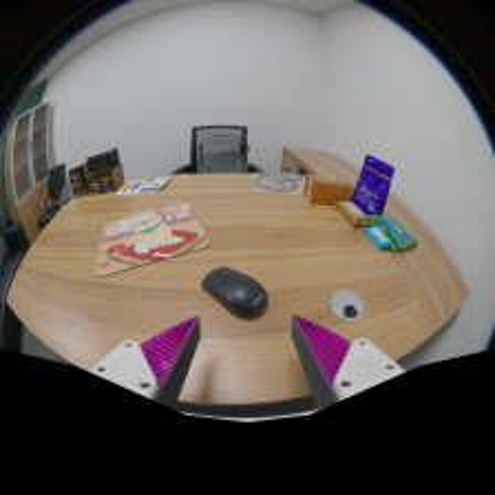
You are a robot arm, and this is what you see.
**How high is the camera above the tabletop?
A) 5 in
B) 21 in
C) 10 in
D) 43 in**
C) 10 in

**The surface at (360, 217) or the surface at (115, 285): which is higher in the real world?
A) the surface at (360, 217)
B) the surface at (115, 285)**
A) the surface at (360, 217)

